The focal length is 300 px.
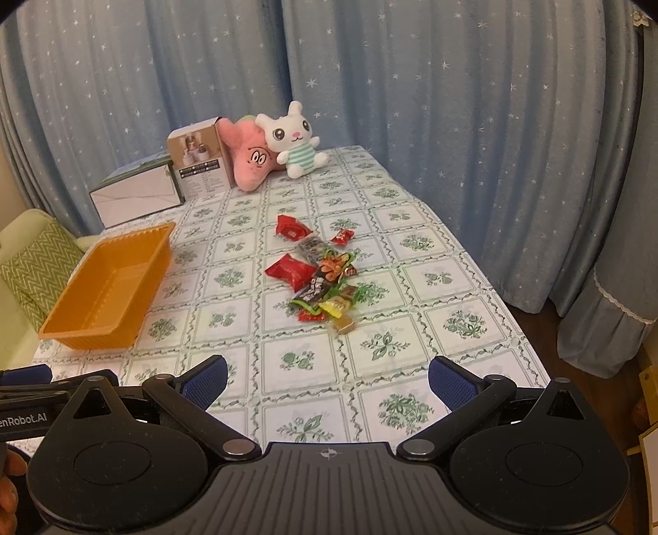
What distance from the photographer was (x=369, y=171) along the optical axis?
704 millimetres

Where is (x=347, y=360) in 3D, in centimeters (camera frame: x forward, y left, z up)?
(33.7, -2.2, -8.6)

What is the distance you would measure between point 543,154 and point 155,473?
1215 mm

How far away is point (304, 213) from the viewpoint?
1.938 ft

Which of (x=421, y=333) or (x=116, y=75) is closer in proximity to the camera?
(x=421, y=333)

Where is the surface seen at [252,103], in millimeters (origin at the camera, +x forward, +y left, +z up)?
(791, 227, 542)

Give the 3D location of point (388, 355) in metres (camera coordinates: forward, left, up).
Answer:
(0.333, -0.067, -0.080)

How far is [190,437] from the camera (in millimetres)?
61

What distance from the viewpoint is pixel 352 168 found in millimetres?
736

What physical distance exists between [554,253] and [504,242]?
0.232 meters

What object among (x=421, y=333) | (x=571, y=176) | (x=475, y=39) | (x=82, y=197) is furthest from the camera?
(x=82, y=197)

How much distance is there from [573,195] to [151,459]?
1.243 meters

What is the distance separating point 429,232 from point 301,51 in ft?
2.136

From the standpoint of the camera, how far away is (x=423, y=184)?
1.004 metres

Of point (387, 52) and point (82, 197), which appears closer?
point (387, 52)

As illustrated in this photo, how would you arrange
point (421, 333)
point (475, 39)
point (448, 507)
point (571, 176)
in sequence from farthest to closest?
point (571, 176) → point (475, 39) → point (421, 333) → point (448, 507)

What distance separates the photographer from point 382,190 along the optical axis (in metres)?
0.619

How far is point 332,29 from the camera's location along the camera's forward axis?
2.072 ft

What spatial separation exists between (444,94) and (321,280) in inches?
30.75

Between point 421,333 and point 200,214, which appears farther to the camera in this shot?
point 200,214

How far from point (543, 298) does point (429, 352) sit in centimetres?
118.0

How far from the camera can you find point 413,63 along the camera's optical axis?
72.5 cm

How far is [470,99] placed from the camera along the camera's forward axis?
2.477 ft
